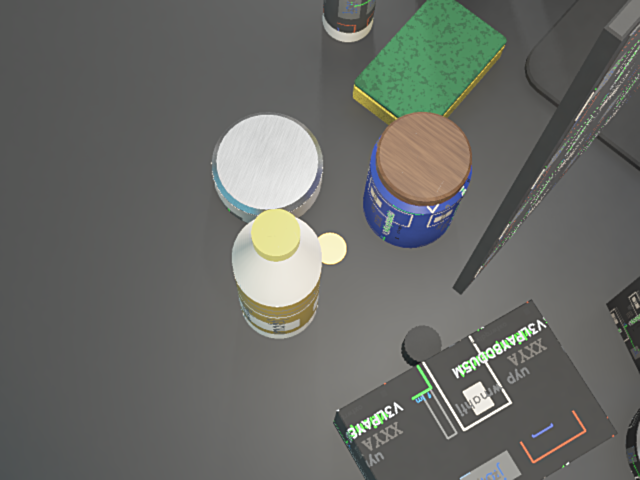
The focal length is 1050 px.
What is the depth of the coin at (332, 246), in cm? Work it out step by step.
Physical size: about 2.4 cm
Endpoints: (330, 233), (335, 263)
Size in the image = sqrt((335 - 330)^2 + (263 - 233)^2) = 30 px
Distance from the camera = focal length * physical size / size in the image = 1050 * 2.4 / 30 = 84.0 cm
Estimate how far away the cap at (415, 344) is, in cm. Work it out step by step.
Physical size: about 3.0 cm
Endpoints: (401, 353), (437, 333)
Size in the image = sqrt((437 - 401)^2 + (353 - 333)^2) = 41 px
Distance from the camera = focal length * physical size / size in the image = 1050 * 3.0 / 41 = 76.8 cm
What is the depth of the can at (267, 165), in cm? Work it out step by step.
Physical size: about 8.4 cm
Endpoints: (212, 173), (322, 159)
Size in the image = sqrt((322 - 212)^2 + (173 - 159)^2) = 111 px
Distance from the camera = focal length * physical size / size in the image = 1050 * 8.4 / 111 = 79.5 cm
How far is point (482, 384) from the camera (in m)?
0.722
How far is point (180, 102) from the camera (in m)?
0.852
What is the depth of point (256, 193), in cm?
79.4
